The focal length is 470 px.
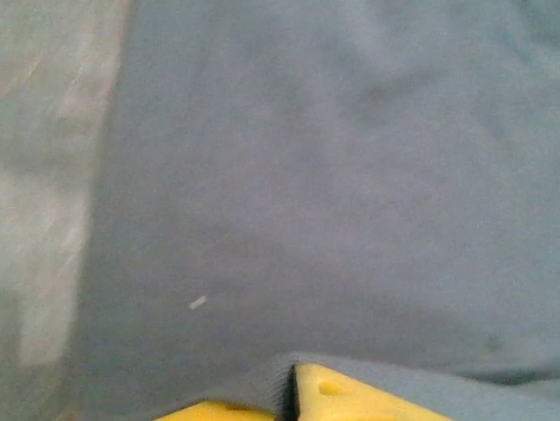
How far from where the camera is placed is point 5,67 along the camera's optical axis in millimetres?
147

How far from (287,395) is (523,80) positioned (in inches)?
12.95

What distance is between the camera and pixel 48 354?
0.136 meters

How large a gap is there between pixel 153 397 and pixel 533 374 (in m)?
0.220

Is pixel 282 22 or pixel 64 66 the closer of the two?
pixel 64 66

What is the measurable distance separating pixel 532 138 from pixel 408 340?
19.1 centimetres

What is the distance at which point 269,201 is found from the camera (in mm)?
191

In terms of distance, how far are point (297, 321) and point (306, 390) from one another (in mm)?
106

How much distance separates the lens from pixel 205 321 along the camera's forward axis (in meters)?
0.165

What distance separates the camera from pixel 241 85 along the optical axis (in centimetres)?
19.6

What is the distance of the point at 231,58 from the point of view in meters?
0.196

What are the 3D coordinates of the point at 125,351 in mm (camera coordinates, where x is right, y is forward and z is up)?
(-49, 148, -45)

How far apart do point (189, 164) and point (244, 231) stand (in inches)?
1.29

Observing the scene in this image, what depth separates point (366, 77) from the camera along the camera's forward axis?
0.788 ft

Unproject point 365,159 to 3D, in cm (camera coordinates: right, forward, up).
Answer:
(4.1, 22.7, 2.4)

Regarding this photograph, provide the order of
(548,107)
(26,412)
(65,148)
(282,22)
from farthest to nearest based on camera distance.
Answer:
1. (548,107)
2. (282,22)
3. (65,148)
4. (26,412)

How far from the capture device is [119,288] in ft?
0.497

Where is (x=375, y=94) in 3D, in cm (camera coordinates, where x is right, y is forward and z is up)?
(4.9, 24.1, 5.9)

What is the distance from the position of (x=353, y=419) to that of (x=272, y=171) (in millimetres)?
135

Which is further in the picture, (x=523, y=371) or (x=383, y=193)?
(x=523, y=371)

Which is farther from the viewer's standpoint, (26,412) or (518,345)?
(518,345)

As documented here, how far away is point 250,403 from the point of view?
0.249 feet

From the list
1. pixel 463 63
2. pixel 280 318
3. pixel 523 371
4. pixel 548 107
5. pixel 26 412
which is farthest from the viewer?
pixel 548 107
